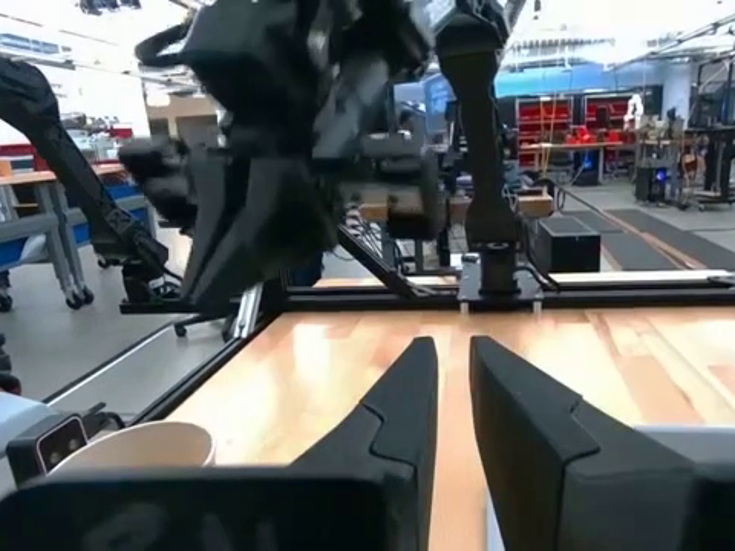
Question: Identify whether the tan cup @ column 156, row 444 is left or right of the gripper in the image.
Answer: Left

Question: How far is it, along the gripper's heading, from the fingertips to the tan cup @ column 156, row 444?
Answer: 137 millimetres

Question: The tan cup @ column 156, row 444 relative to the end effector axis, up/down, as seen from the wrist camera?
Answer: Down 138 millimetres

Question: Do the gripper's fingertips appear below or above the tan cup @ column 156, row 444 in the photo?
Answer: Above

